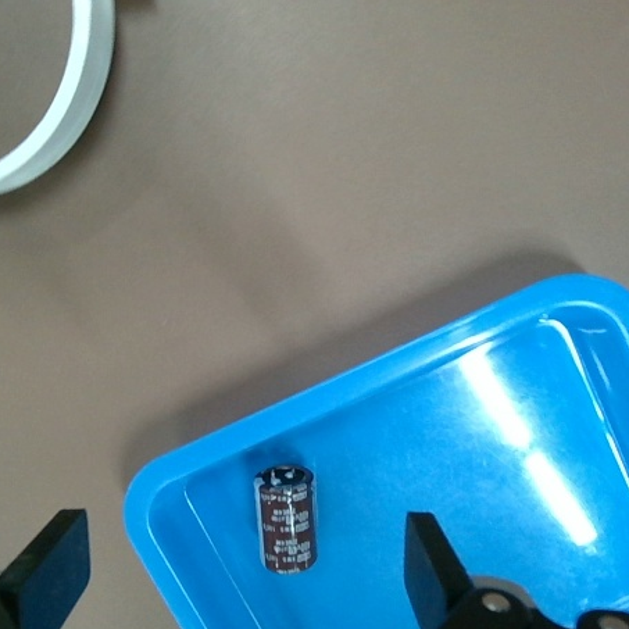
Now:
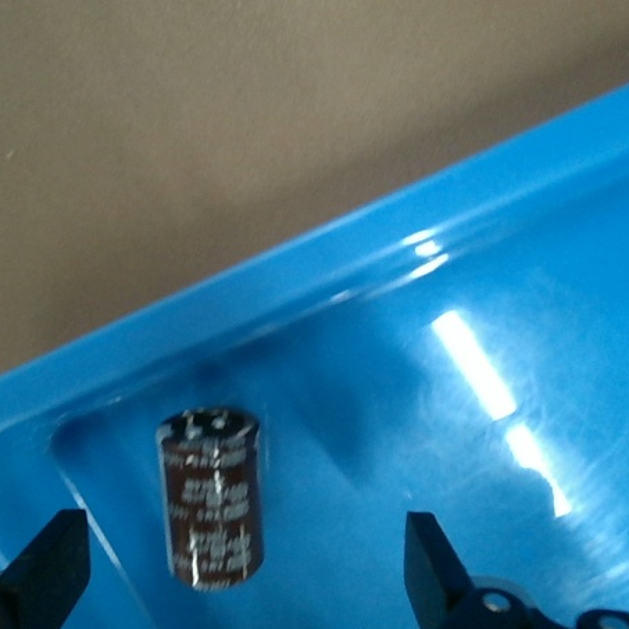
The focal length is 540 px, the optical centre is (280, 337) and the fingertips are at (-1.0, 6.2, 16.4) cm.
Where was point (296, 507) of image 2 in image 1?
[337, 525]
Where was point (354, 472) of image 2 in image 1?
[371, 503]
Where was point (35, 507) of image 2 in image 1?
[182, 529]
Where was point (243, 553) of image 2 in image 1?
[306, 552]
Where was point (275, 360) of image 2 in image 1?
[321, 437]
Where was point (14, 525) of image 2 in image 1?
[171, 540]
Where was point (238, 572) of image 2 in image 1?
[303, 563]
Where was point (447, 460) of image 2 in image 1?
[428, 494]
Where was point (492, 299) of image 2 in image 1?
[448, 399]
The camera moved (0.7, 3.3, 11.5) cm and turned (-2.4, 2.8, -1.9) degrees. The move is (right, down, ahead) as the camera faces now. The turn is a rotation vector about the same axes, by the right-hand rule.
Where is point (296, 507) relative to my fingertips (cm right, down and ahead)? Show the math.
Same point in image 1: (337, 525)
Lens distortion: small
Without the rotation = (337, 525) rotated by (2.4, -2.8, 1.9) degrees = (304, 501)
Shift in x = 304 − 296 = 8 px, too small to triangulate
Depth ≈ 17.7 cm
Right of the camera = (x − centre x) × depth / focal length = (296 − 280) × 17.7 / 540 = 0.5 cm
Down from the camera = (y − centre y) × depth / focal length = (507 − 337) × 17.7 / 540 = 5.6 cm
From the fingertips = (right, down, depth) − fingertips = (0.5, 5.6, 17.7) − (-1.0, 6.2, 16.4) = (1.5, -0.6, 1.3) cm
Would closing now pinch that exact spot? maybe
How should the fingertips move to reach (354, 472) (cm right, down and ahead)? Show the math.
Same point in image 1: (371, 503)
Lens distortion: small
Without the rotation = (371, 503) rotated by (2.4, -2.8, 1.9) degrees = (338, 480)
Shift in x = 338 − 354 = -16 px
Pixels from centre = 338 − 280 = 58 px
Depth = (focal length × move right − pixels from centre × move ahead) / shift = (540 × 0.7 − 58 × 11.5) / (-16) = (378 − 667) / (-16) = -289 / (-16) = 18.1 cm
Right of the camera = (x − centre x) × depth / focal length = (354 − 280) × 18.1 / 540 = 2.5 cm
Down from the camera = (y − centre y) × depth / focal length = (472 − 337) × 18.1 / 540 = 4.5 cm
From the fingertips = (right, down, depth) − fingertips = (2.5, 4.5, 18.1) − (-1.0, 6.2, 16.4) = (3.5, -1.7, 1.7) cm
Would closing now pinch that exact spot? no
